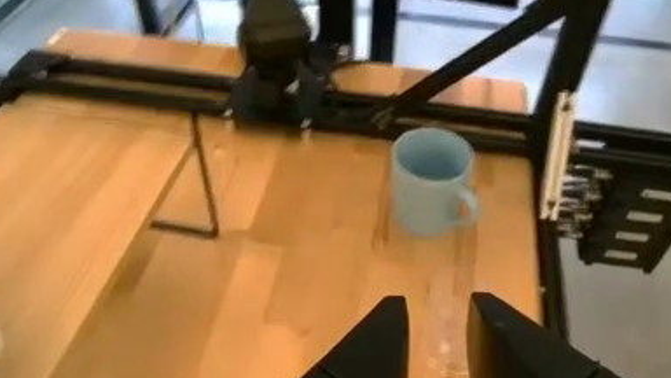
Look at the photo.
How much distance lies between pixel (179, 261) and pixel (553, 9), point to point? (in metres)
about 0.488 metres
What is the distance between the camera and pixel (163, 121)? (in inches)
about 31.3 inches
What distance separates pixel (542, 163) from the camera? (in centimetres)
about 72.0 centimetres
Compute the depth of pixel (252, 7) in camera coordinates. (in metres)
about 0.681 metres
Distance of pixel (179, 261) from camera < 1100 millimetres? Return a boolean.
true
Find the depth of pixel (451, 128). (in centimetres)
about 78.0 centimetres
